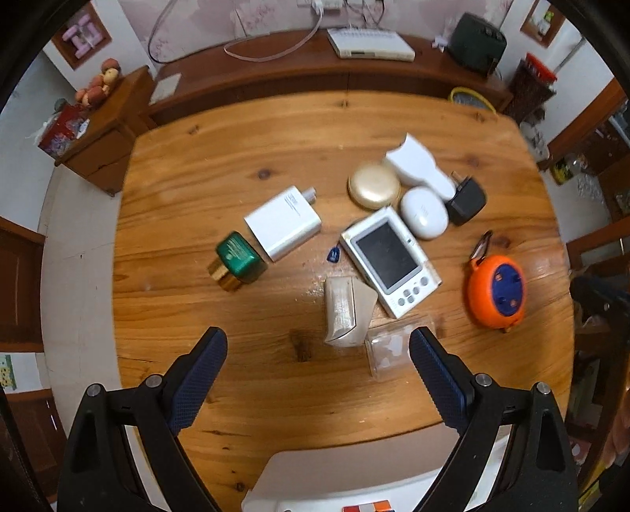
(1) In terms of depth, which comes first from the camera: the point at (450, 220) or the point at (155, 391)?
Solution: the point at (155, 391)
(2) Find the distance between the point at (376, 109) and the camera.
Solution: 26.6 centimetres
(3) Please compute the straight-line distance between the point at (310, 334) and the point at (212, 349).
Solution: 12.8 centimetres
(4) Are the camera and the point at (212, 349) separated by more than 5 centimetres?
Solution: yes
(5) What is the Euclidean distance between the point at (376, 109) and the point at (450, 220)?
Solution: 17.2 centimetres
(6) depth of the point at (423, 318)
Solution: 21.6 centimetres
